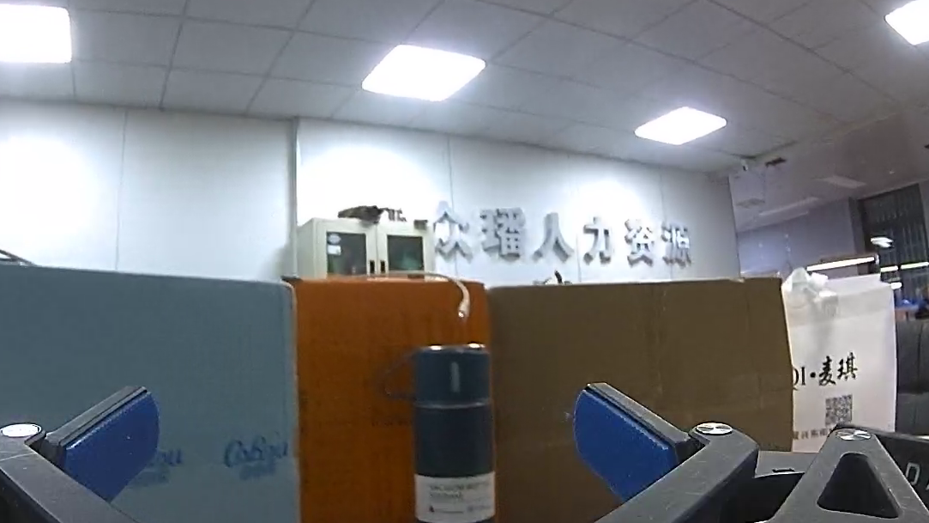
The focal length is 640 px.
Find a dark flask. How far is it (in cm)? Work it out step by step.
Pixel: (452, 451)
Edges: (413, 455), (493, 453)
Apparent size = √((493 − 413)² + (455 − 453)²) = 80 px
Physical size ≈ 6.5 cm
Depth = focal length × physical size / apparent size = 640 × 6.5 / 80 = 52.0 cm
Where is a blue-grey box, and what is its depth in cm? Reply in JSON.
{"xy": [4, 372], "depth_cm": 37.3}
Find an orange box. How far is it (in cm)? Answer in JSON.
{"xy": [358, 416], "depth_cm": 52.9}
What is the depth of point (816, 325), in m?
0.712
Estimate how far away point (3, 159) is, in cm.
362.9
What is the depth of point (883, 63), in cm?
321.4
